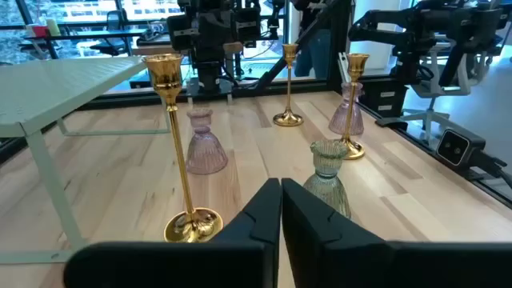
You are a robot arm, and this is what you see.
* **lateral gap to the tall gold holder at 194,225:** 8.1 cm left
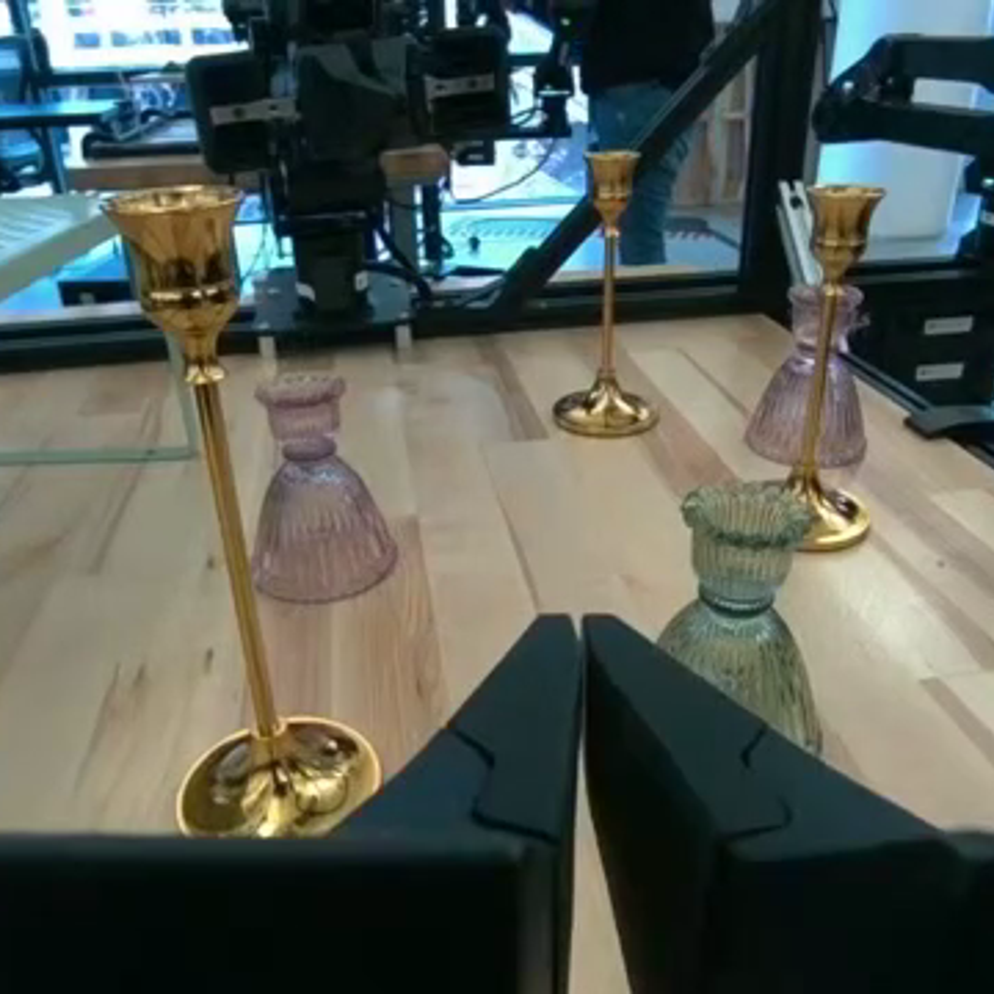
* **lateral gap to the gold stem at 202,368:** 8.8 cm left
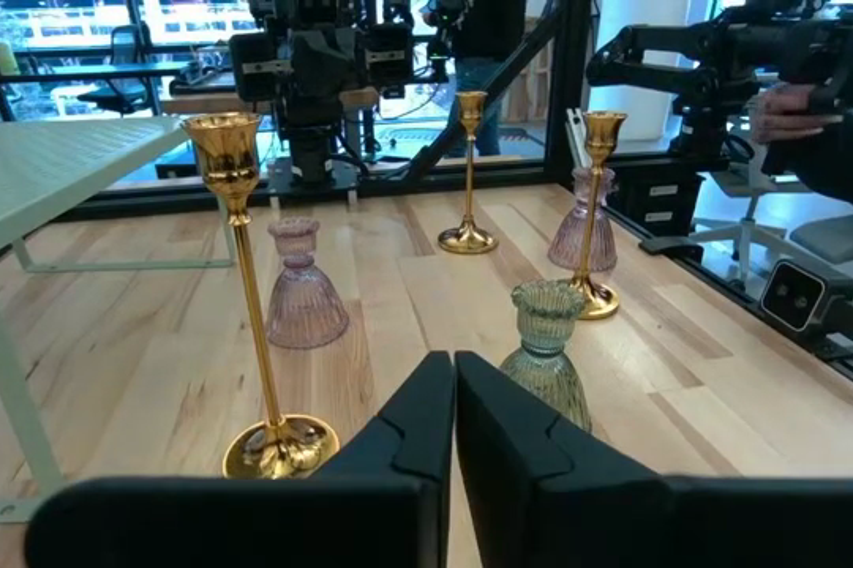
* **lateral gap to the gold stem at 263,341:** 8.6 cm left
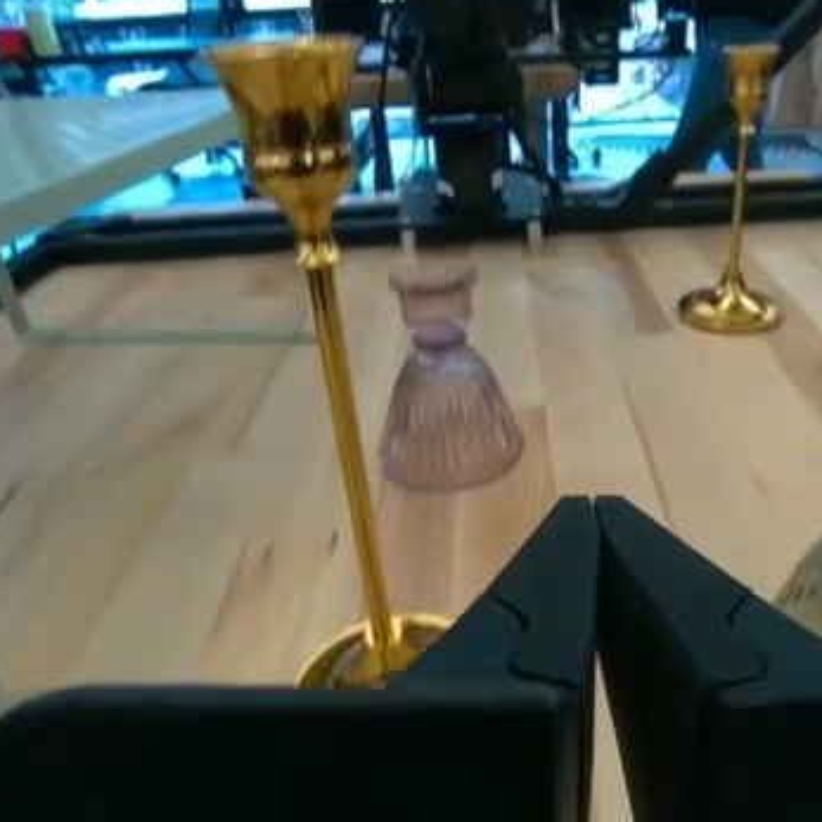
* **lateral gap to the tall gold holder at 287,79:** 5.8 cm left
